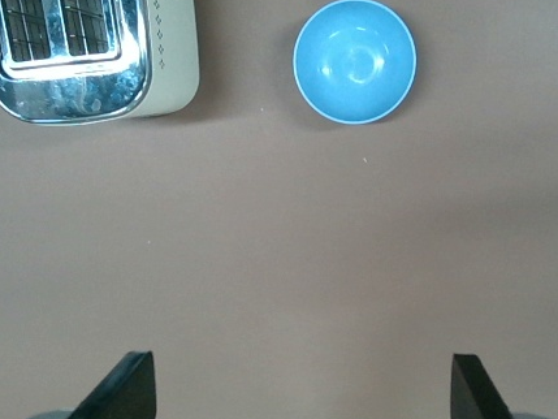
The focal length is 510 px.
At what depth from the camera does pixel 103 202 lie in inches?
26.30

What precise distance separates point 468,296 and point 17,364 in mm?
617

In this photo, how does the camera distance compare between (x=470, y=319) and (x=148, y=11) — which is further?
(x=470, y=319)

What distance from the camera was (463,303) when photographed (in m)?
0.632

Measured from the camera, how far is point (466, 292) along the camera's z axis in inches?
24.73

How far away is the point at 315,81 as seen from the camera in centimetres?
57.6

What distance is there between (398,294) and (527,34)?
353 mm

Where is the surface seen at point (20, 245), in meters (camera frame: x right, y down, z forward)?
(-0.335, 0.046, 0.696)

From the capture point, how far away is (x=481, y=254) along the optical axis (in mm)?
615

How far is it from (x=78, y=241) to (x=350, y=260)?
353 millimetres

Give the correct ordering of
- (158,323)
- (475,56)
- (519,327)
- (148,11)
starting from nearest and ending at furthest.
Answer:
(148,11) → (475,56) → (519,327) → (158,323)

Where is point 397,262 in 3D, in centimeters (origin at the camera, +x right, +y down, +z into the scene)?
(15.1, 6.7, 63.2)

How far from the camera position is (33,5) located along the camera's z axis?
18.97 inches

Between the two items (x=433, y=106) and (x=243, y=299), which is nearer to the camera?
(x=433, y=106)

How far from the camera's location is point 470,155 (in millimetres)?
592

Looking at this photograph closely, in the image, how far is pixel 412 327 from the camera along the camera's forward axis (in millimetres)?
648

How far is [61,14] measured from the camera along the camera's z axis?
45.9cm

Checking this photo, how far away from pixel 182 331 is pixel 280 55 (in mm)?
380

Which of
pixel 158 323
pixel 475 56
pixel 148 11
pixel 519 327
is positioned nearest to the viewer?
pixel 148 11

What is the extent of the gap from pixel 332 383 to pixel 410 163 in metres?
0.312

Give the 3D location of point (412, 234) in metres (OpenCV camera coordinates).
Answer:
(0.169, 0.032, 0.622)

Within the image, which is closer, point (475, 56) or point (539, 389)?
point (475, 56)

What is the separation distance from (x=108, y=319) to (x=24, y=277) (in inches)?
4.85
